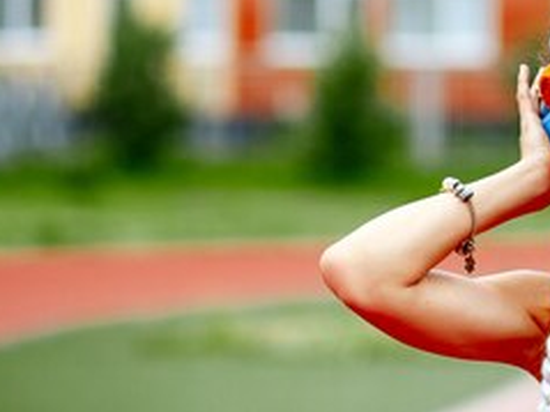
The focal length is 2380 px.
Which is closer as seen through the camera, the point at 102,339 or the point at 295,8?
the point at 102,339

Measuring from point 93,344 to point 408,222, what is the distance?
1413 cm

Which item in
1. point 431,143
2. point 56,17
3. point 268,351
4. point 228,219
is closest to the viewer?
point 268,351

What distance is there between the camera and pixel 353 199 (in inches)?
1266

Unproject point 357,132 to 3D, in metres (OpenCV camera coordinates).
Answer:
(1.18, -1.05, 33.84)

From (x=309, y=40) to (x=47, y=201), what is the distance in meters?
15.1

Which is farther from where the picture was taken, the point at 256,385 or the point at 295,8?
the point at 295,8

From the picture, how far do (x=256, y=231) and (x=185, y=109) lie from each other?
33.2 ft

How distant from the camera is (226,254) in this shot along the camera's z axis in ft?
84.5

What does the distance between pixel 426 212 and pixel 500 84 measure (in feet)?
121

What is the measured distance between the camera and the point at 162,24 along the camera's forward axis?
3825 cm

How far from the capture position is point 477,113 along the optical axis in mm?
43496

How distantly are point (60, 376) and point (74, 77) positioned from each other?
2861cm

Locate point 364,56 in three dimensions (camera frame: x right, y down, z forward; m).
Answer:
(1.26, -2.10, 33.36)

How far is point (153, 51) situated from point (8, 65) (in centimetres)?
1084

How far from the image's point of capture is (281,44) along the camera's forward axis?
152 feet

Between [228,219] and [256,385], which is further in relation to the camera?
[228,219]

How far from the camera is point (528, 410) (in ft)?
43.5

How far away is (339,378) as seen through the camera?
49.6ft

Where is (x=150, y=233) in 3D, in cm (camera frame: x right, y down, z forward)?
(-143, 32, 2758)

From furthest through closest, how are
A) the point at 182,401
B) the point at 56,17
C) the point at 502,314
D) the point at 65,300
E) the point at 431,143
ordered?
the point at 56,17
the point at 431,143
the point at 65,300
the point at 182,401
the point at 502,314

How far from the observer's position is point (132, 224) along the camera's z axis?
28383 mm

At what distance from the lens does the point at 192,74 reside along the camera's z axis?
42.1 m
